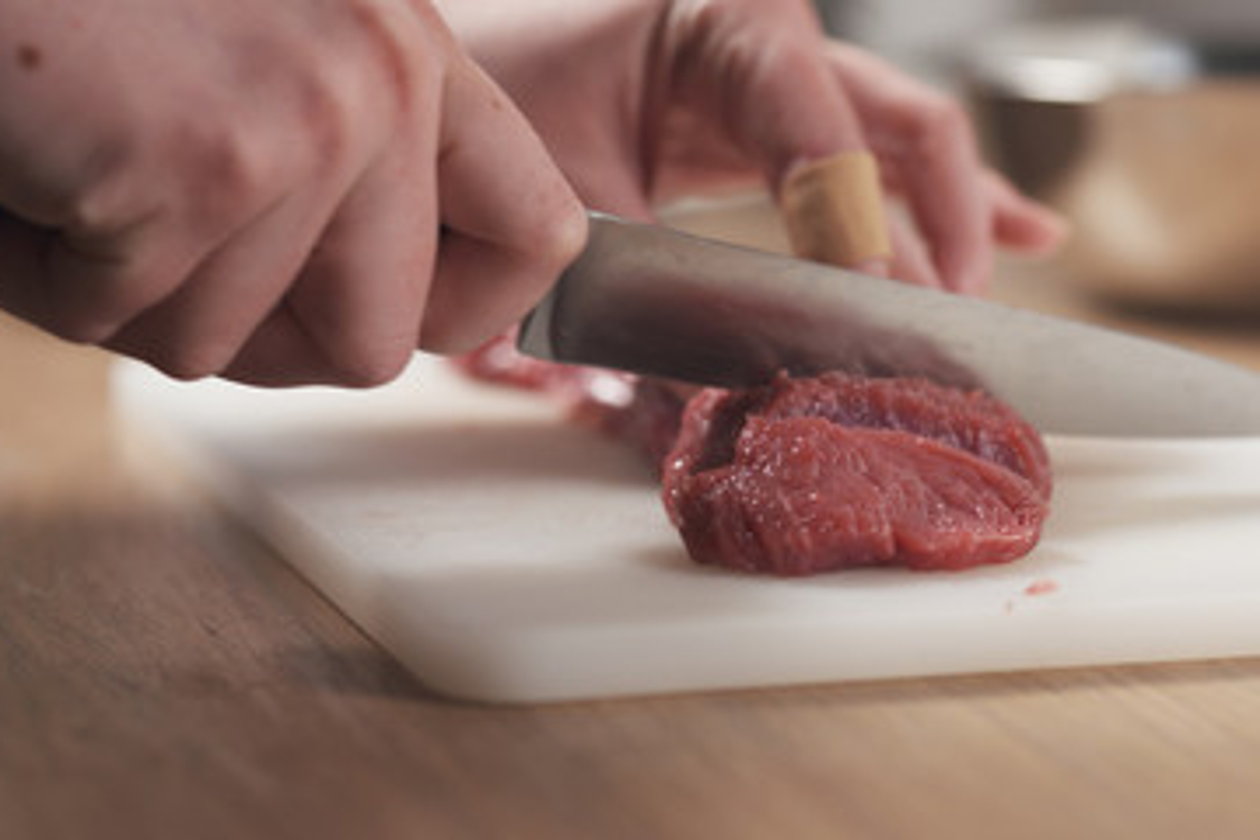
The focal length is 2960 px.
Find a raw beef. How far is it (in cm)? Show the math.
Pixel: (813, 467)
Edge pixels: (463, 362), (1044, 509)
Size in the image = √((1044 - 463)² + (509 - 362)²) = 599 px
True size ≈ 10.5 cm
Distance from the camera = focal length · true size / size in the image = 2960 · 10.5 / 599 = 51.9 cm
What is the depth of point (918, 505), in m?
0.510
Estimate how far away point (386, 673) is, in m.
0.482
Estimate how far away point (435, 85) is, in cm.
46.2
